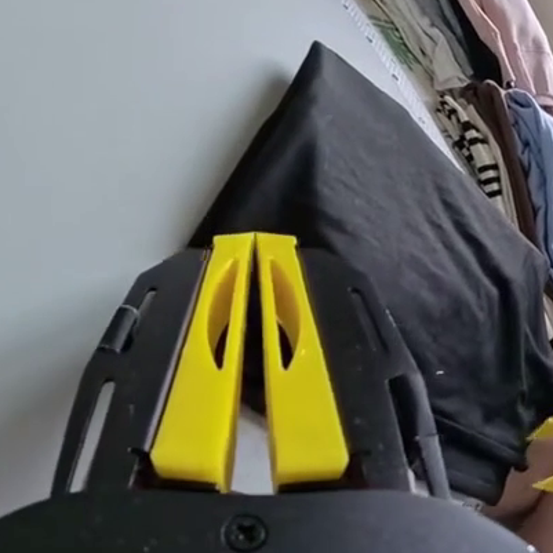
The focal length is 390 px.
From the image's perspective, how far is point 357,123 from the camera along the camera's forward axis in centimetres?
26.1

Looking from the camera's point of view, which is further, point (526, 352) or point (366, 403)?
point (526, 352)

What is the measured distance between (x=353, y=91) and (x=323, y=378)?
26.0cm

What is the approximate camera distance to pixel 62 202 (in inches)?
6.78

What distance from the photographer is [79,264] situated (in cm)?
16.8

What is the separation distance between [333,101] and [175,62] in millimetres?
117

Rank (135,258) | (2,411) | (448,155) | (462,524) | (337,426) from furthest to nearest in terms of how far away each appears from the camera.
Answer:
(448,155) → (135,258) → (2,411) → (337,426) → (462,524)

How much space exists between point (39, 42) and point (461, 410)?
1.243ft

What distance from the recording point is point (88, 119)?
0.19 meters

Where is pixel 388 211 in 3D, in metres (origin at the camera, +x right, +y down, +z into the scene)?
(0.073, -0.041, 0.245)

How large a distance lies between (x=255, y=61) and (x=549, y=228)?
17.03 inches

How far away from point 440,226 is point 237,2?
0.912 feet

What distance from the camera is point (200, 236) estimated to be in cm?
20.1

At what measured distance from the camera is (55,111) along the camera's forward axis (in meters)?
0.18

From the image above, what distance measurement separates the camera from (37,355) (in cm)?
14.5

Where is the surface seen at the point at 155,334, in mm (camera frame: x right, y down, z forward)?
(-27, 14, 85)

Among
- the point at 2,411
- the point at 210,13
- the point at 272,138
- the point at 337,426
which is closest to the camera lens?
the point at 337,426

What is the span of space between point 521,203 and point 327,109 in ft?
1.18

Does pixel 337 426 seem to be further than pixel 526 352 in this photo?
No

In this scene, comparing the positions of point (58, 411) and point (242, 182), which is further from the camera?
point (242, 182)

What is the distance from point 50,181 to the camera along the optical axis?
0.562 ft

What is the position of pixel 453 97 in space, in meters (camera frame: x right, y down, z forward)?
(0.263, -0.254, 0.492)

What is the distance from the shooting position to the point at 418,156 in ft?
0.95
